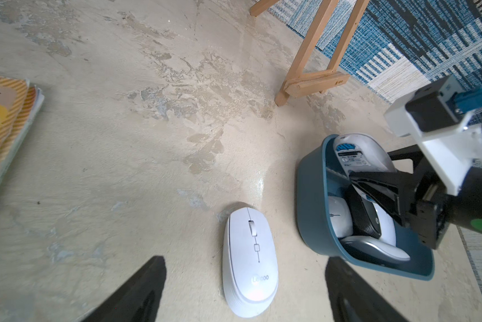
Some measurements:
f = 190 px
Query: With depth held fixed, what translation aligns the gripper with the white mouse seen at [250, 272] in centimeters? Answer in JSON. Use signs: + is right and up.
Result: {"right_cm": 0.2, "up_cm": -8.4}
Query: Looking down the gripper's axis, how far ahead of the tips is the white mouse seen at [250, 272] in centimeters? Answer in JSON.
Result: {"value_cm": 5.2}
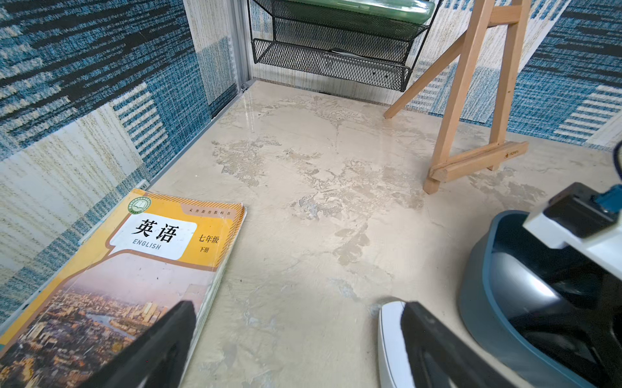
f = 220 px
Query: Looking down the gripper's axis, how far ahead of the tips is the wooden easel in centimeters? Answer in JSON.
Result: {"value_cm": 22.5}
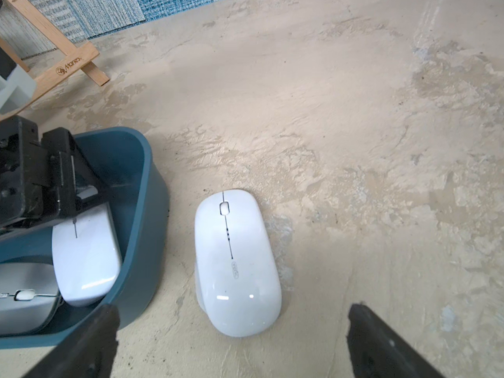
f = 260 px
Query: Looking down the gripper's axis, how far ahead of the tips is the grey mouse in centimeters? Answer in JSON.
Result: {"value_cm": 8.8}
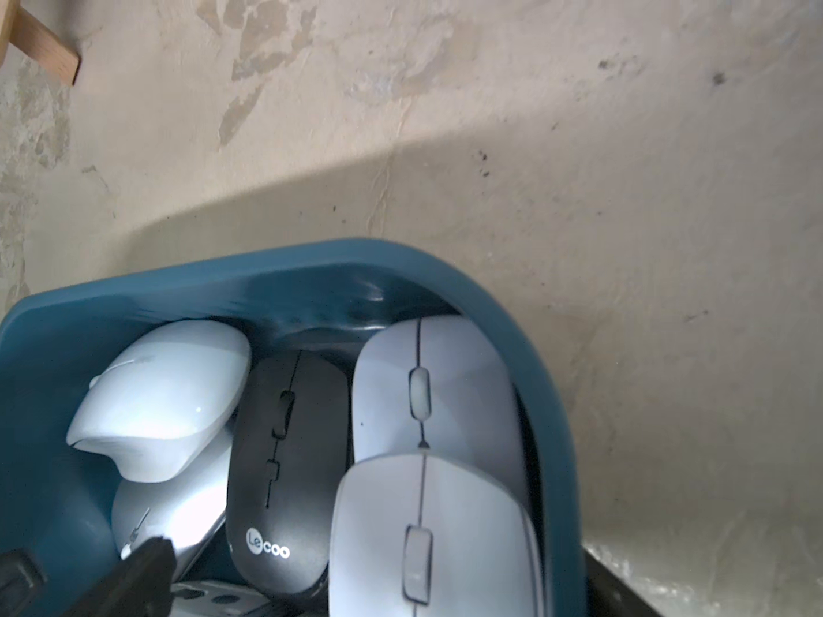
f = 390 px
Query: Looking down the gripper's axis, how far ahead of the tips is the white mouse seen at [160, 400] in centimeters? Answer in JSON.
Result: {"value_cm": 6.3}
